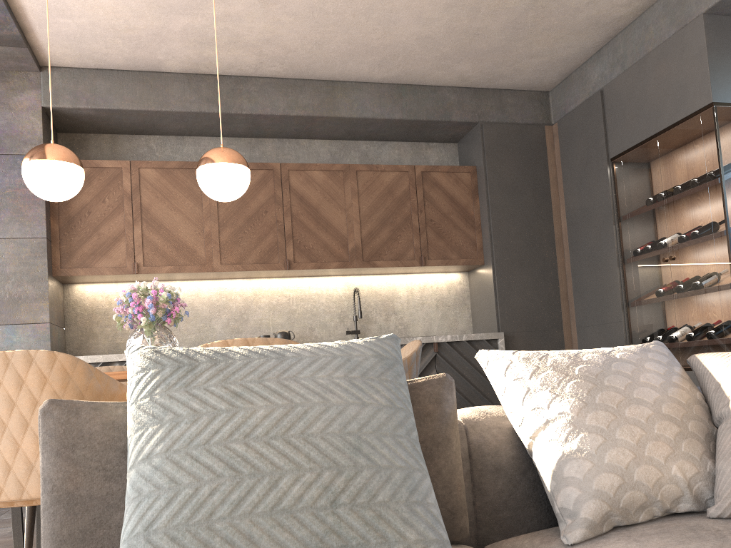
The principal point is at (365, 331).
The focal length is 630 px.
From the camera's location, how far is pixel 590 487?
3.86ft

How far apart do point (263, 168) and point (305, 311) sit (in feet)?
3.99

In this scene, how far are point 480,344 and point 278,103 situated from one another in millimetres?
2492

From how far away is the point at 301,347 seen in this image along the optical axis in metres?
1.18

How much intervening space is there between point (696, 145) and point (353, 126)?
8.49ft

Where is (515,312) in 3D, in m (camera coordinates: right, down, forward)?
(1.25, -0.16, 5.26)

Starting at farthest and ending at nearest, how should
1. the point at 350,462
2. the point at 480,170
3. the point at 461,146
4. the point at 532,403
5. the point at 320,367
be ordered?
the point at 461,146, the point at 480,170, the point at 532,403, the point at 320,367, the point at 350,462

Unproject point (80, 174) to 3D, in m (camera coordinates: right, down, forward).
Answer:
(-1.20, -0.66, 2.64)

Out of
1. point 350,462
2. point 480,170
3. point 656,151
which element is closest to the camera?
point 350,462

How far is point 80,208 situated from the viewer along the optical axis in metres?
4.64

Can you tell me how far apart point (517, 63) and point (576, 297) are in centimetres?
194

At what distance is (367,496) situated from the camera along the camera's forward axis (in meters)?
0.97

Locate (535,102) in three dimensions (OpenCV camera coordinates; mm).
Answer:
(1479, -2001, 5498)

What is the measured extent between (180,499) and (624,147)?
4589 millimetres

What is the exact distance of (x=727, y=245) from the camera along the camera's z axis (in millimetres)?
3796

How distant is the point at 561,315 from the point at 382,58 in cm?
253

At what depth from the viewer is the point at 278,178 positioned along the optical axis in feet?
16.5

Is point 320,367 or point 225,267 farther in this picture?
point 225,267

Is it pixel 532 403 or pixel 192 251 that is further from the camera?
pixel 192 251

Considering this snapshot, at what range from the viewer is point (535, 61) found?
16.3ft

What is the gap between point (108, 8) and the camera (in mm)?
3898

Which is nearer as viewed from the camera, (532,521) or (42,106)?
(532,521)

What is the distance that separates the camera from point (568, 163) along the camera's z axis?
5.29 metres
